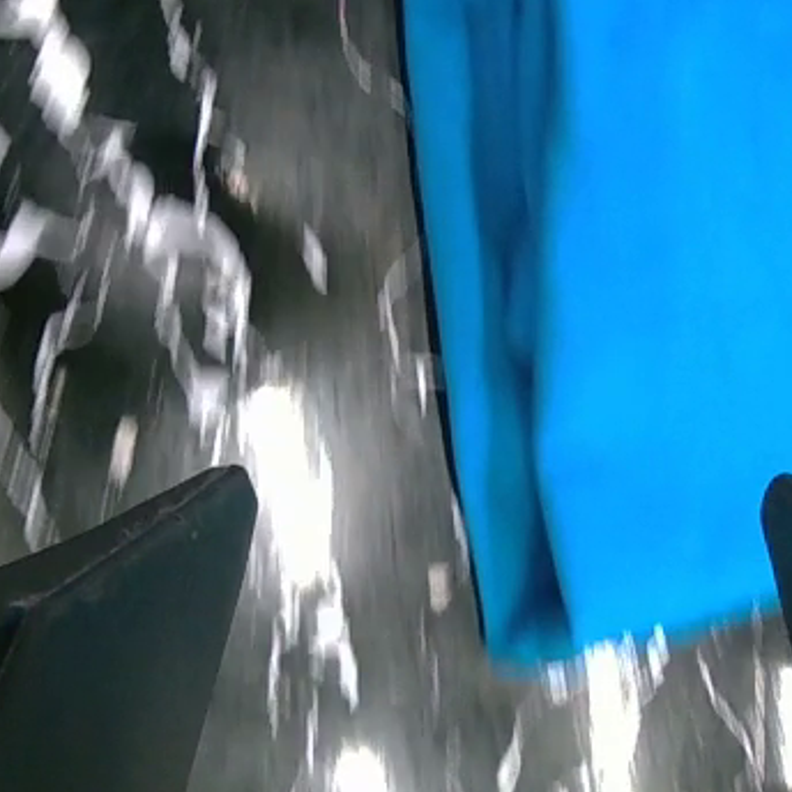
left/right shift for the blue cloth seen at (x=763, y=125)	Right: 5.8 cm
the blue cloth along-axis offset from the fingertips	9.8 cm
